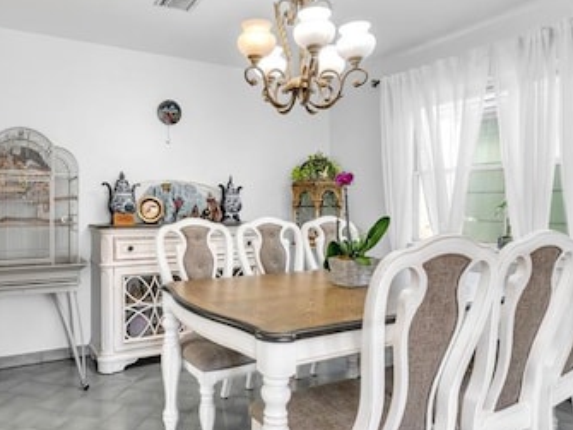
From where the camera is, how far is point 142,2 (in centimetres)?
283

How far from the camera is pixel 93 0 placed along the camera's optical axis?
9.06ft

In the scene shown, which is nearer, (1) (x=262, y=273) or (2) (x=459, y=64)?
(1) (x=262, y=273)

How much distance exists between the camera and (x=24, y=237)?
3085 mm

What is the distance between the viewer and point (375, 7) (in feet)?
10.4

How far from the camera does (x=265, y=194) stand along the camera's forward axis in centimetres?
453

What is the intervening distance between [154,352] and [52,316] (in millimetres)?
846

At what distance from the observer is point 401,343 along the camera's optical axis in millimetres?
1353

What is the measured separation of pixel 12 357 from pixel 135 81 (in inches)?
93.9

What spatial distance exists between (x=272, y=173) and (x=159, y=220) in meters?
1.35

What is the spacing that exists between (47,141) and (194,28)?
4.50 ft

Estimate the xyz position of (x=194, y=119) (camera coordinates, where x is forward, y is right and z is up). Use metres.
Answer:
(4.06, -0.87, 0.88)

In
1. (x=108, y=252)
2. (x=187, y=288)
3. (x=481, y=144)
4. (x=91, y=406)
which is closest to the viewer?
(x=187, y=288)

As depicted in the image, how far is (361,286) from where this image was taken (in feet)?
7.57

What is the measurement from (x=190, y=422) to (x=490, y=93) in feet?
10.1

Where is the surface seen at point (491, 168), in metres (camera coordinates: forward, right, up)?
(3.71, 1.53, 0.36)

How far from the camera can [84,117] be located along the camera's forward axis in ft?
11.4

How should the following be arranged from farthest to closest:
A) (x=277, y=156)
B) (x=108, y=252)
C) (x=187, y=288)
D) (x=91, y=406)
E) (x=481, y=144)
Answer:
1. (x=277, y=156)
2. (x=481, y=144)
3. (x=108, y=252)
4. (x=91, y=406)
5. (x=187, y=288)

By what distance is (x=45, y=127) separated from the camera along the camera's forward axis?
330cm

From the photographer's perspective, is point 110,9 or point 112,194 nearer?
point 110,9

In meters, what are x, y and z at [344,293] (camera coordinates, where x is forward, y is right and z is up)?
(2.13, 0.24, -0.35)

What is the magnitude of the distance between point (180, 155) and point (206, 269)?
5.48 ft

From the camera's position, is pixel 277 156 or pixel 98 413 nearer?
pixel 98 413
